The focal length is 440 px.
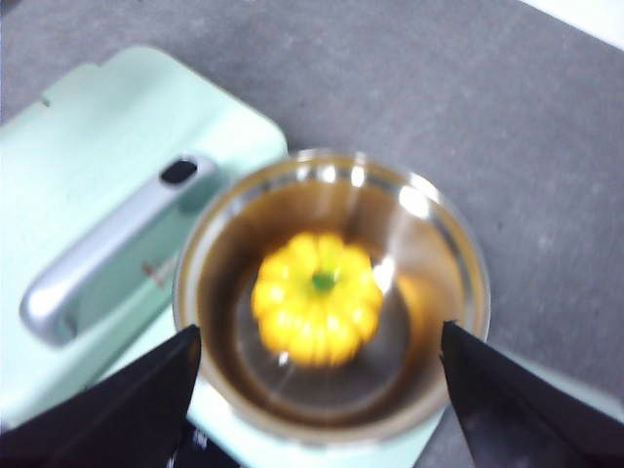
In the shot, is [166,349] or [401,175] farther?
[401,175]

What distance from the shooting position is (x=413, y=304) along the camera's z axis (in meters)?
0.266

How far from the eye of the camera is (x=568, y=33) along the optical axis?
505 mm

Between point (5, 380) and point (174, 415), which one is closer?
point (174, 415)

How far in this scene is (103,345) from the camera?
0.261 meters

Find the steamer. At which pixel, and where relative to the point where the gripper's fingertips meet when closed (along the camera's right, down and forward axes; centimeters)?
[331,331], offset (0.6, 2.6, 12.3)

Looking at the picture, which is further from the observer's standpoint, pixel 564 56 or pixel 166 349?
pixel 564 56

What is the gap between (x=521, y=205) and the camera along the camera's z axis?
40.5 centimetres

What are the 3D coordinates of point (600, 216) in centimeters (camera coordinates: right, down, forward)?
(25.6, -1.4, 40.4)

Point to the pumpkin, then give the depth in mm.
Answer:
(318, 297), 251 mm

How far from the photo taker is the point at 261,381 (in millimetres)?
252

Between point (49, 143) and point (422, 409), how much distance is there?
29.4cm

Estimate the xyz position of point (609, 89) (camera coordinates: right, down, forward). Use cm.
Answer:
(31.0, -15.3, 47.1)

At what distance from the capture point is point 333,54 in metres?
0.476

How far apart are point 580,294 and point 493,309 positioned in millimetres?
78

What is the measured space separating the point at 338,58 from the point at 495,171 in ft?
0.667

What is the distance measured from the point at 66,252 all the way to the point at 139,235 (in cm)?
3.7

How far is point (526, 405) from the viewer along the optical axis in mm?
79

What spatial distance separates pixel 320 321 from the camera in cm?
24.6
